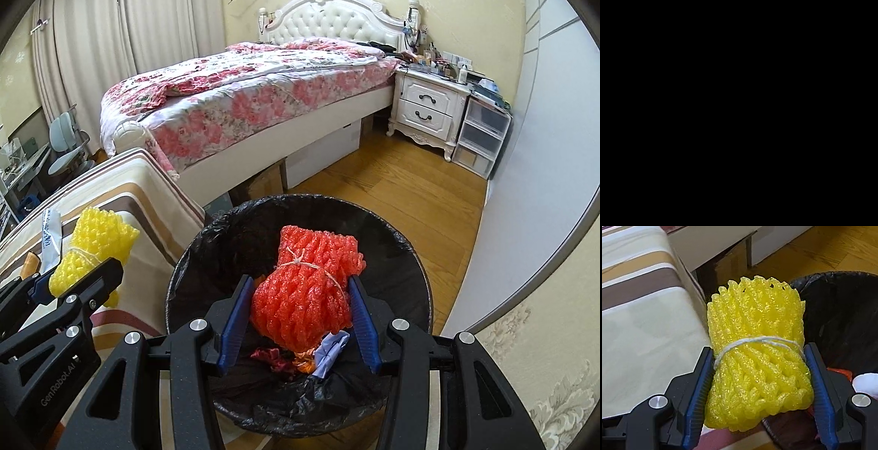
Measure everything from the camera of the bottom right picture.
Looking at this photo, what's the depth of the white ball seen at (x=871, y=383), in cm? 30.5cm.
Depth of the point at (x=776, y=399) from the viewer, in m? 0.088m.
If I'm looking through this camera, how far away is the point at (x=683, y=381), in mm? 96mm.
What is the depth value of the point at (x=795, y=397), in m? 0.090m.
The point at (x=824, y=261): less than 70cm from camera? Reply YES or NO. NO.
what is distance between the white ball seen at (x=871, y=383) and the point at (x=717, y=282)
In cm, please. 79.3cm.
